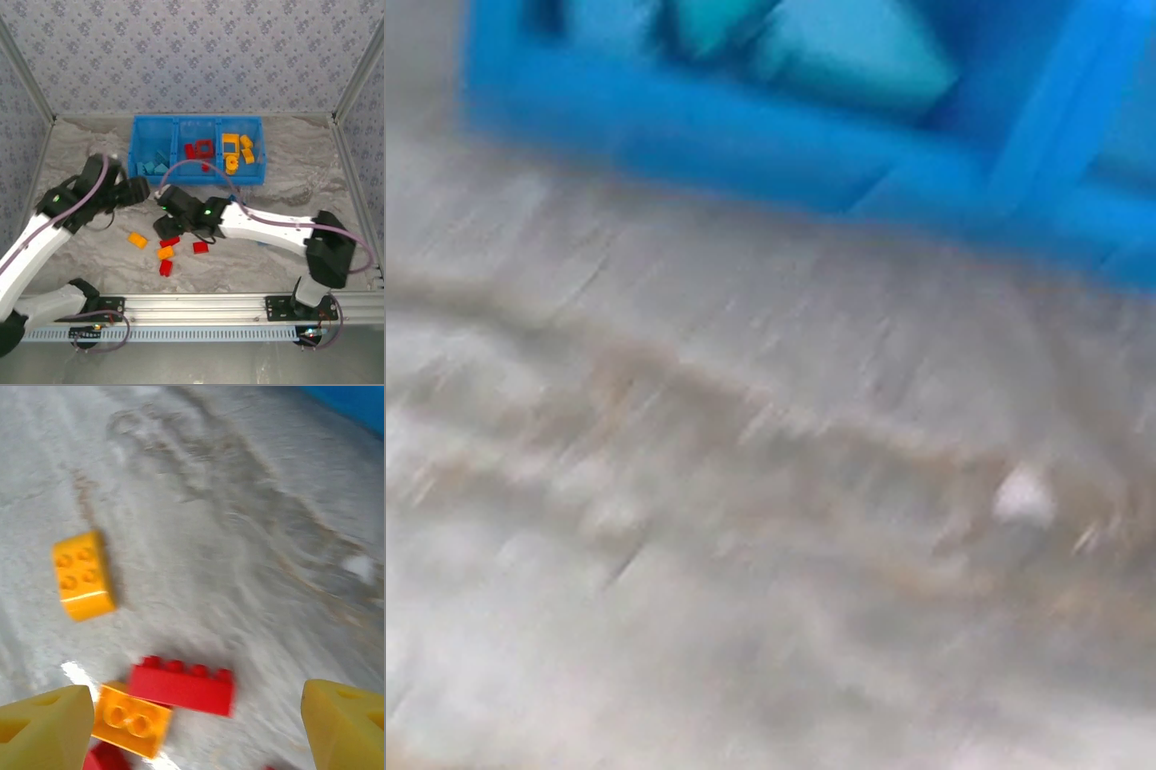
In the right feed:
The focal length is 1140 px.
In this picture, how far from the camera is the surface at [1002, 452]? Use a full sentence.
The camera sees the surface at [1002, 452] at a depth of 36.8 cm.

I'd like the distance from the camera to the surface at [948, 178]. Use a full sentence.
The z-distance from the camera to the surface at [948, 178] is 32.3 cm.

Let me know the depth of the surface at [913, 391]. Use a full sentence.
The range from the camera to the surface at [913, 391] is 36.6 cm.

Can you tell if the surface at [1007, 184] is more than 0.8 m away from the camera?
no

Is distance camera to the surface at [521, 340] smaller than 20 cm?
no

